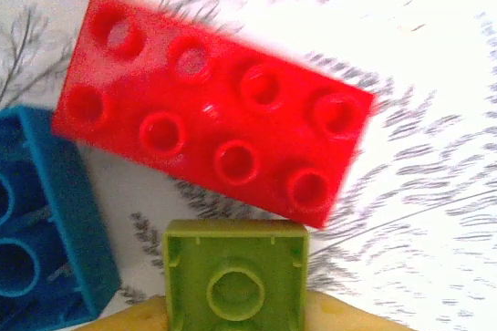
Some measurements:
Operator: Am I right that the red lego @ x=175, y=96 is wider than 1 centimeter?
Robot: yes
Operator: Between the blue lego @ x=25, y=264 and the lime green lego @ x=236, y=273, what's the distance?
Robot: The real-world distance between the blue lego @ x=25, y=264 and the lime green lego @ x=236, y=273 is approximately 5.3 centimeters.
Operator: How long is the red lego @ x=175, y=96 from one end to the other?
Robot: The object referred to as the red lego @ x=175, y=96 is roughly 6.1 centimeters long.
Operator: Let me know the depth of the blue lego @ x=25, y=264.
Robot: The distance from the camera to the blue lego @ x=25, y=264 is 8.8 centimeters.
